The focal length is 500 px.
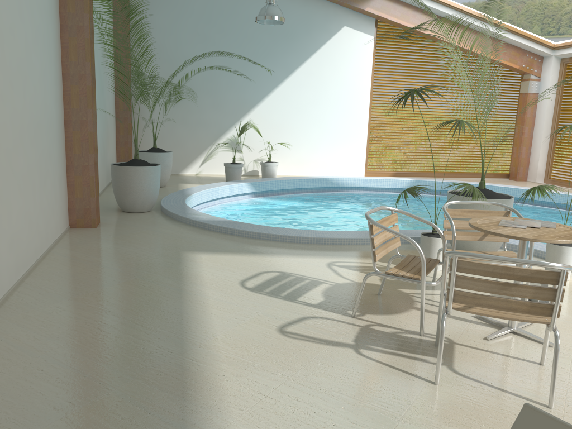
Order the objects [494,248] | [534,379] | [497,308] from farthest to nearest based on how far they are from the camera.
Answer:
[494,248], [534,379], [497,308]

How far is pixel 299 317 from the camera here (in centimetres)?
344

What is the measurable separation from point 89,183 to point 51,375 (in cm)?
350

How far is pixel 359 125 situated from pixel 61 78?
766cm

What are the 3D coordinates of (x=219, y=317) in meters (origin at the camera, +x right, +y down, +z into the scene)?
(-0.45, 0.70, 3.37)

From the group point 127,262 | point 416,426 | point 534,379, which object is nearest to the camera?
point 416,426

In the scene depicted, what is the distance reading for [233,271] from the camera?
4.39 m

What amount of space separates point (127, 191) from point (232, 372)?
176 inches

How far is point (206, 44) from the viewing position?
10.7 metres

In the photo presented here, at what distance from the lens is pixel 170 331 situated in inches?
123

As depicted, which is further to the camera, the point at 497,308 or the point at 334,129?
the point at 334,129

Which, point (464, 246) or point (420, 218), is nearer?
point (420, 218)

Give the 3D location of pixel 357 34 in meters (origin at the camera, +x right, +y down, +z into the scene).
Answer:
(1.64, -4.12, 11.33)

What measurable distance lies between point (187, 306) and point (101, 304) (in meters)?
0.60

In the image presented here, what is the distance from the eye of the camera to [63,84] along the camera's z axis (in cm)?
542

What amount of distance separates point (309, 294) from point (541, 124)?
35.0 feet

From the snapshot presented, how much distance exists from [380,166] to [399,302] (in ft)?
53.6

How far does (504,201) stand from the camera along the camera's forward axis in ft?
16.1

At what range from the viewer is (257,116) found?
11.2 m

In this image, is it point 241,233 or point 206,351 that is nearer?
point 206,351

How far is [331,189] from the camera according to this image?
441 inches

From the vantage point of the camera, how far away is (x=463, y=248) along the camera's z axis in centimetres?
514

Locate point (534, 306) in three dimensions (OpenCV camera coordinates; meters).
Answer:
(1.25, 0.47, 2.49)
